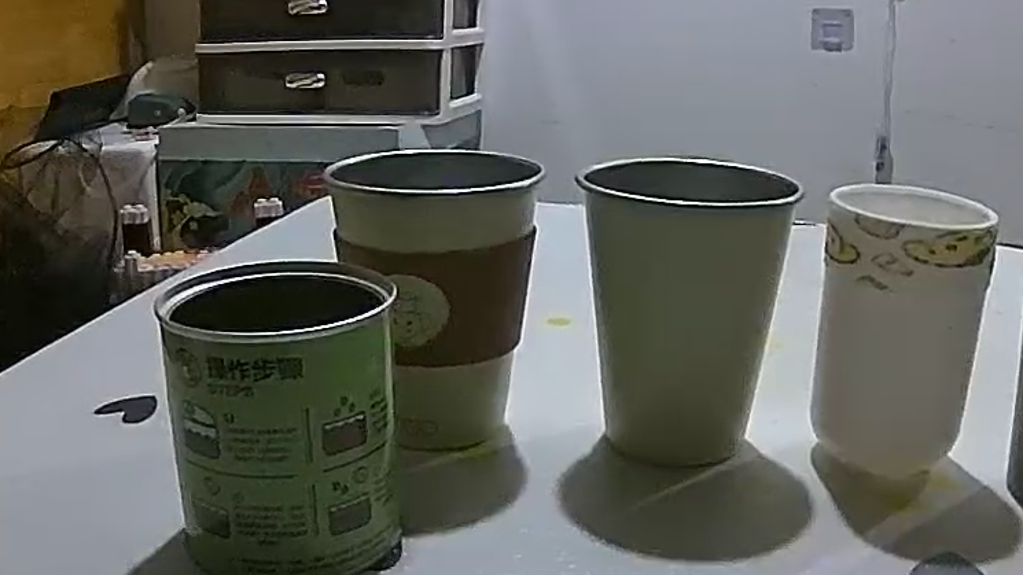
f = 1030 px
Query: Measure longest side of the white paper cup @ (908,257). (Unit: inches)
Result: 4.4 inches.
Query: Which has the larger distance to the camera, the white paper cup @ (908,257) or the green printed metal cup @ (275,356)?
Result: The white paper cup.
